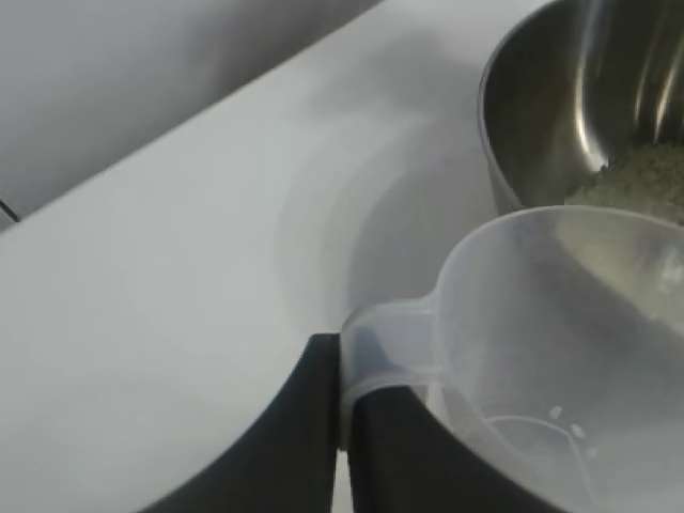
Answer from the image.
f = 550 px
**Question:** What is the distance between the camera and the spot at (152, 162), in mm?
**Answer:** It's roughly 368 mm from the lens.

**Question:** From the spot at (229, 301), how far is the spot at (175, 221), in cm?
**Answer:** Roughly 7.1 cm.

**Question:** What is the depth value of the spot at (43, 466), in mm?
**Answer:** Maybe 251 mm.

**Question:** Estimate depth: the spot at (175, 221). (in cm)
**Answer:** Looks like 33.6 cm.

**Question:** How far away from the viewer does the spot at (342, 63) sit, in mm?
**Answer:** Roughly 423 mm from the viewpoint.

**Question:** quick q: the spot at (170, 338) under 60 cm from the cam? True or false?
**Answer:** True

